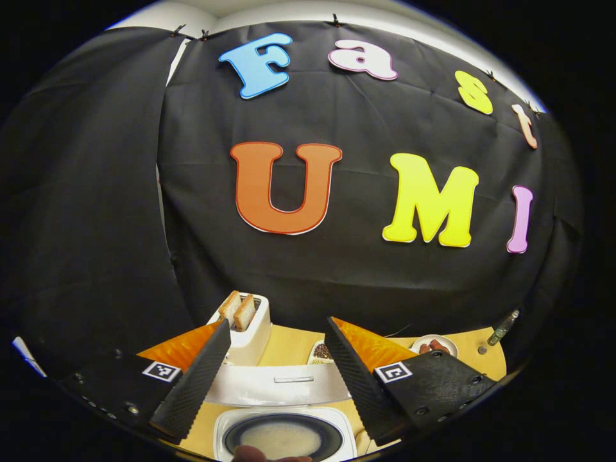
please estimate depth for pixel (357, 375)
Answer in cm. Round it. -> Around 8 centimetres.
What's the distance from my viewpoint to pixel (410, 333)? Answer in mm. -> 623 millimetres, roughly.
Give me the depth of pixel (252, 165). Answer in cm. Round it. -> I'd estimate 54 centimetres.
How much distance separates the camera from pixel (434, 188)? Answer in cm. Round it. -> 51 centimetres.
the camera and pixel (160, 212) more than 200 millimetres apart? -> Yes.
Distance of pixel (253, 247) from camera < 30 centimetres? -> No.
